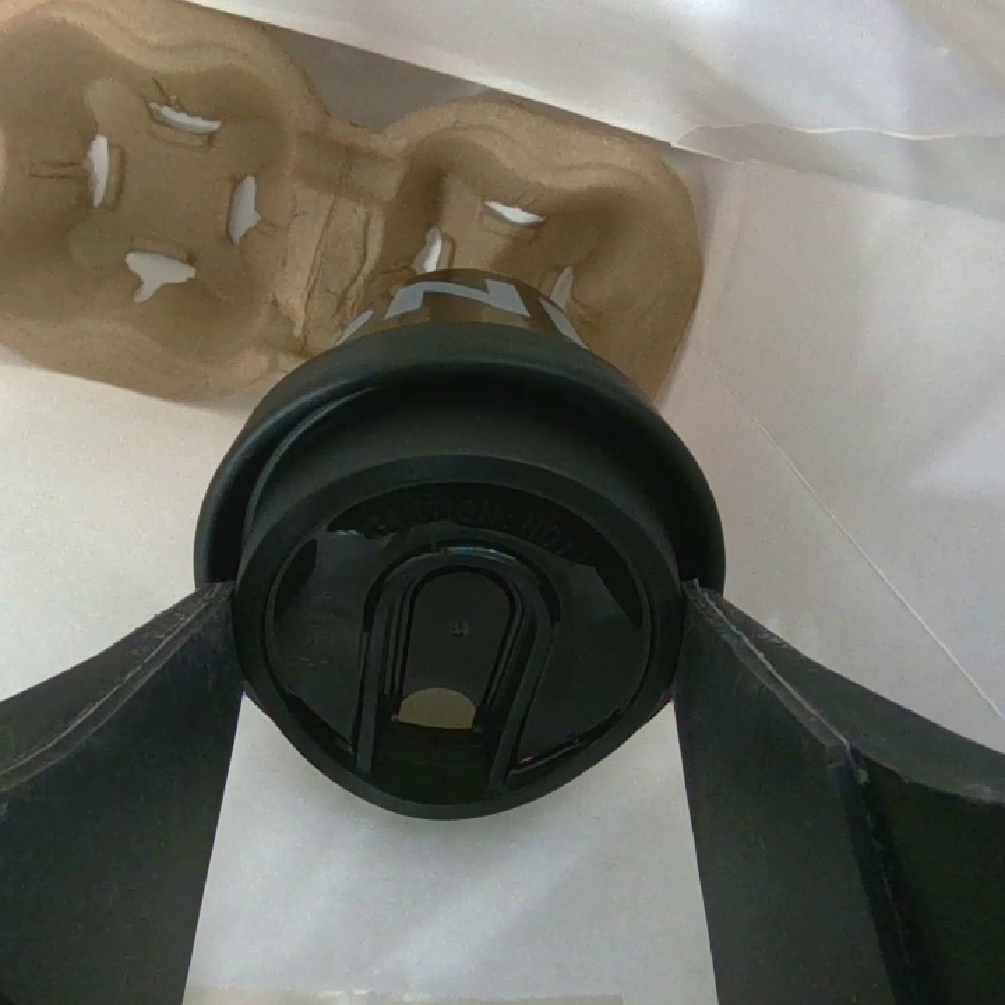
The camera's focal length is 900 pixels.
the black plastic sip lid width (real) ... 7.7 centimeters.
